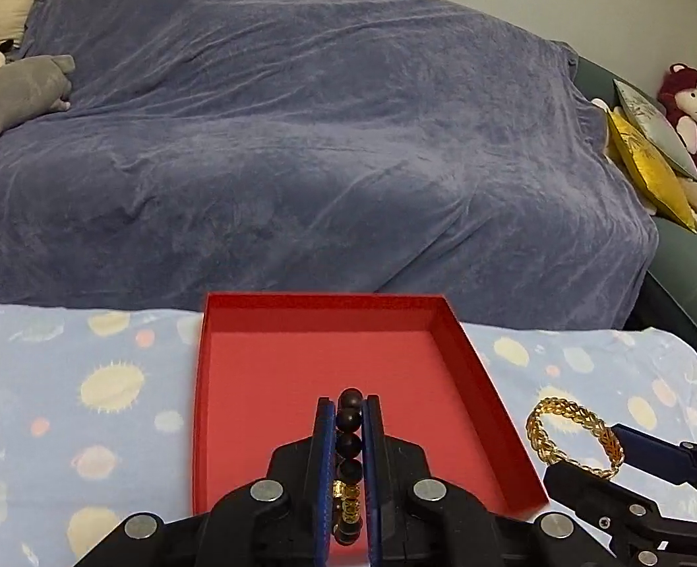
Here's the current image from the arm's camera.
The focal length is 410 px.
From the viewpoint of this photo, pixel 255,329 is 392 mm away.
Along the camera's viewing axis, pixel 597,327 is 1009 mm out.
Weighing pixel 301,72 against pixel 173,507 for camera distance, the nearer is pixel 173,507.
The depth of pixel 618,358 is 472 mm.
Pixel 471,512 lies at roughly 67 mm from the camera.
